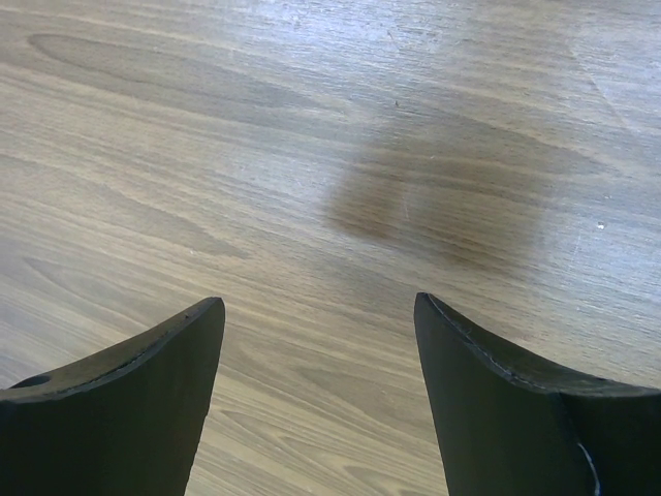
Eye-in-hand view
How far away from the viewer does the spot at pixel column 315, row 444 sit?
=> Depth: 252mm.
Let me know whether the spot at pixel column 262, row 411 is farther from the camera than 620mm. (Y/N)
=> N
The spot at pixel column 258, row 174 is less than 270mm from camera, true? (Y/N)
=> Y
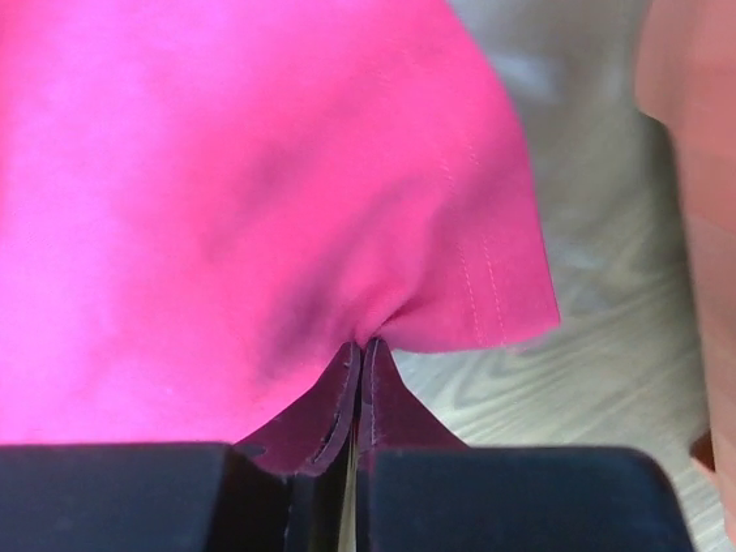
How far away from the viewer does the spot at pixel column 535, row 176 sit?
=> Depth: 137mm.
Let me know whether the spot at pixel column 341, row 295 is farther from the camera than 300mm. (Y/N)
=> N
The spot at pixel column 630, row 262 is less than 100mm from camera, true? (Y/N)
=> N
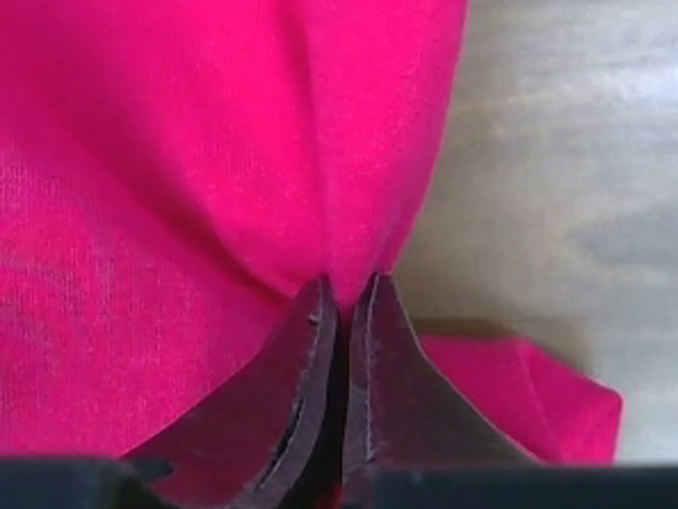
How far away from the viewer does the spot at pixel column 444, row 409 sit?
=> Depth: 91mm.
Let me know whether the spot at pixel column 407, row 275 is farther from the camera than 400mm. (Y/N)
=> N
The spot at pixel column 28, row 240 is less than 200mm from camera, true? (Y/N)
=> Y
